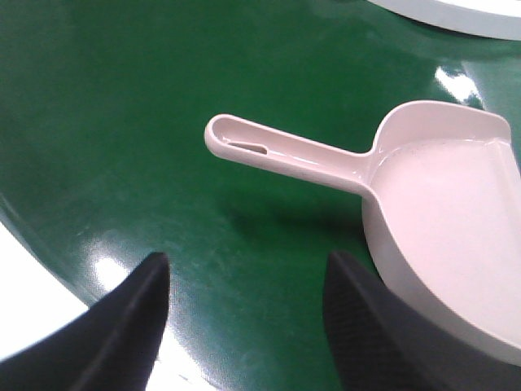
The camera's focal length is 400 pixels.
**Quick question, how long is the handle?**
around 11.9 cm

**How far away from the viewer does the handle sit?**
around 27.4 cm

**Tell me the distance between the handle near (239,140) and the pan near (436,181).**
around 20.2 cm

